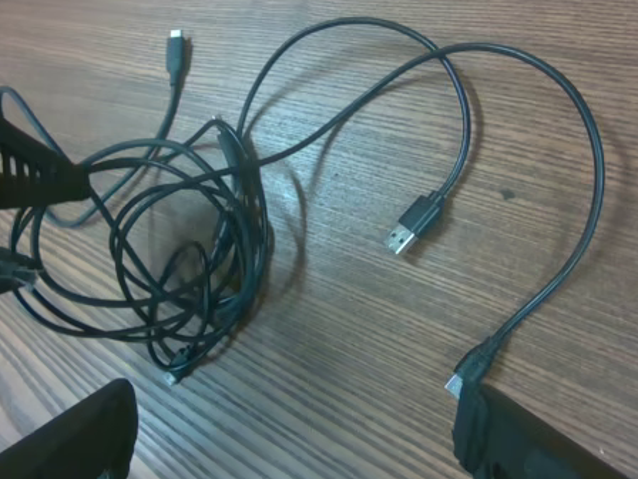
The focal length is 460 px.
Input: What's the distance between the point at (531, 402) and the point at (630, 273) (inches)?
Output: 2.5 inches
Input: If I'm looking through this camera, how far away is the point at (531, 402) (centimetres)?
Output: 18.8 centimetres
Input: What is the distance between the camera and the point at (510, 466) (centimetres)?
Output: 7.7 centimetres
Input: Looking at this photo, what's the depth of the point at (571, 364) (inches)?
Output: 7.3 inches
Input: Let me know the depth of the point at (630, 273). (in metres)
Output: 0.183 metres
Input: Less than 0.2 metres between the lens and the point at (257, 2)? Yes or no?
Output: no
